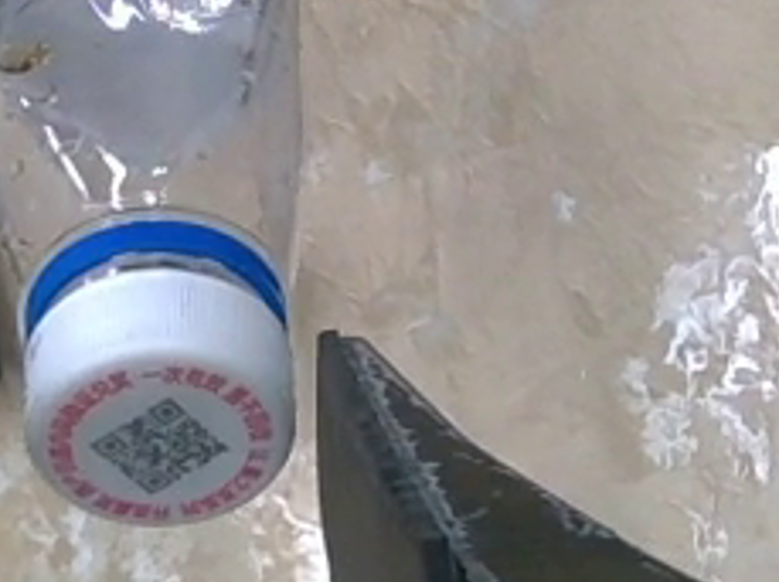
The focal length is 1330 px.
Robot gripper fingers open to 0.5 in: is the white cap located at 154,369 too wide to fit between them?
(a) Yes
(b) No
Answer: a
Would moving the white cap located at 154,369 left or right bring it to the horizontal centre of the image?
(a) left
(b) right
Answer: b
